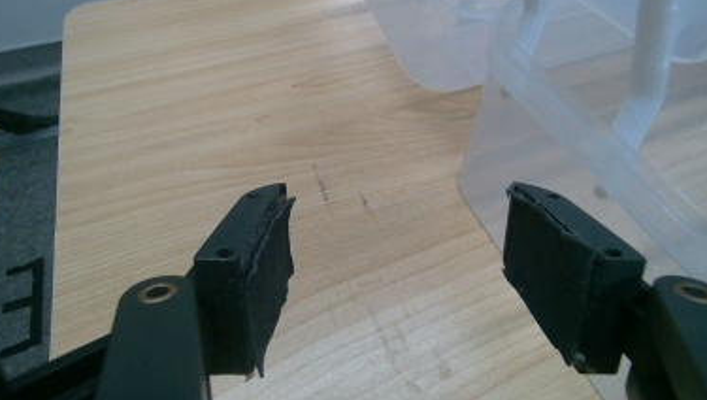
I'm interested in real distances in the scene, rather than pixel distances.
Measured point to point, the spot at (x=208, y=95) and the spot at (x=238, y=250) are 25.4 cm apart.
Out of the spot at (x=598, y=365) and the spot at (x=123, y=161), the one further from the camera is the spot at (x=123, y=161).
The spot at (x=692, y=357) sits 5.3 cm from the camera.
